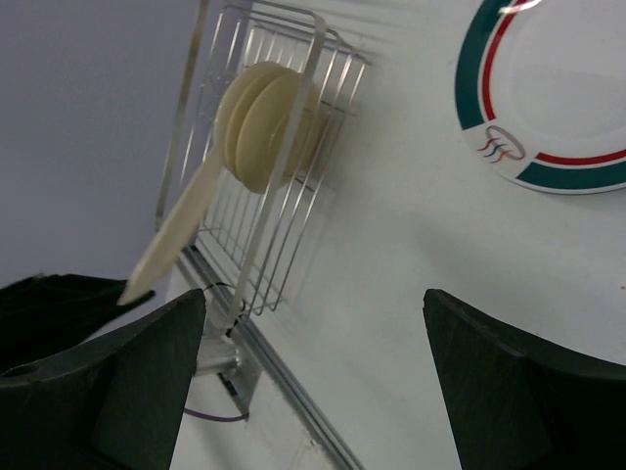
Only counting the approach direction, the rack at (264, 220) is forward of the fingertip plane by 235 millimeters.
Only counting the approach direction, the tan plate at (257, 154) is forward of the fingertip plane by 271 millimeters.
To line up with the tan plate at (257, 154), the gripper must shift left.
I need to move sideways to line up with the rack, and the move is 58 millimeters left.
